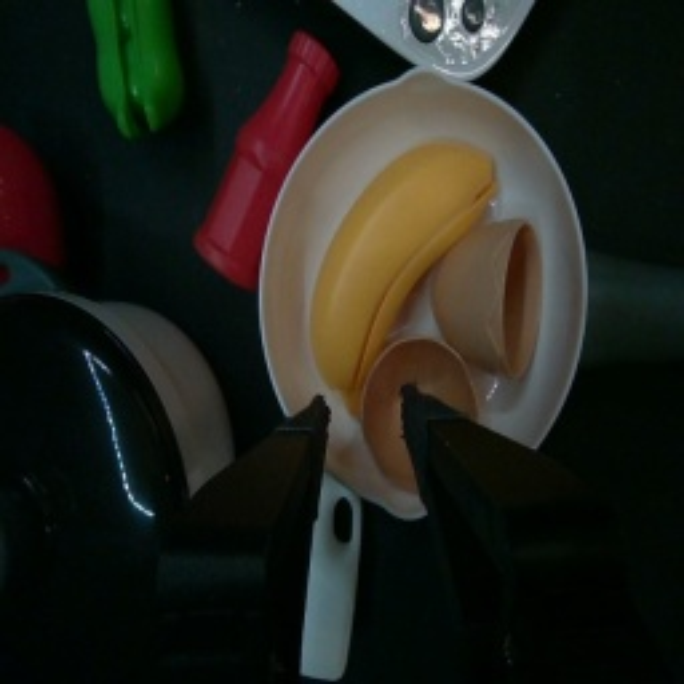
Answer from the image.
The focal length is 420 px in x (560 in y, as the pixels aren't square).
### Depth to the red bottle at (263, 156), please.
153 millimeters

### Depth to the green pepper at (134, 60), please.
155 millimeters

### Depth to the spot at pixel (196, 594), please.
70 millimeters

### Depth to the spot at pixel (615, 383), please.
167 millimeters

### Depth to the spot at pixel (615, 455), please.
170 millimeters

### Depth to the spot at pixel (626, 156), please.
158 millimeters

